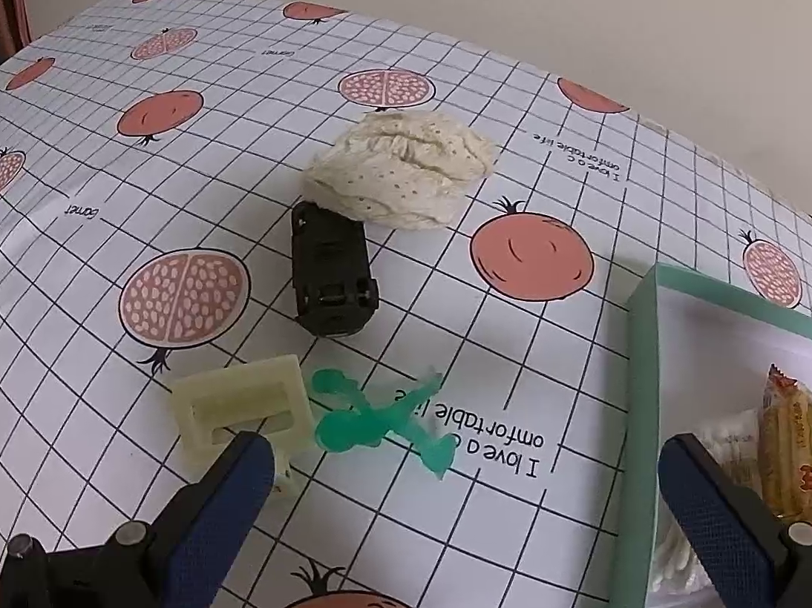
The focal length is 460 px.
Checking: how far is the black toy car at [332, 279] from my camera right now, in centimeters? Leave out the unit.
18
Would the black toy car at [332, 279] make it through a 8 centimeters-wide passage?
yes
